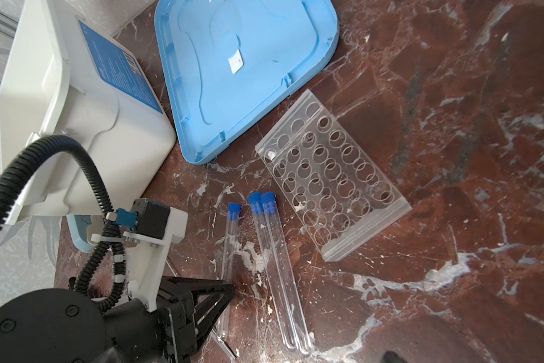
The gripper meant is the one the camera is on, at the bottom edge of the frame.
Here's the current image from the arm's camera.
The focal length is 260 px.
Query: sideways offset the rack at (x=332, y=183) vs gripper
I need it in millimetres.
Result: Probably 89mm right.
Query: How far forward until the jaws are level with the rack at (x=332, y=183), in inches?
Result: 7.0in ahead.
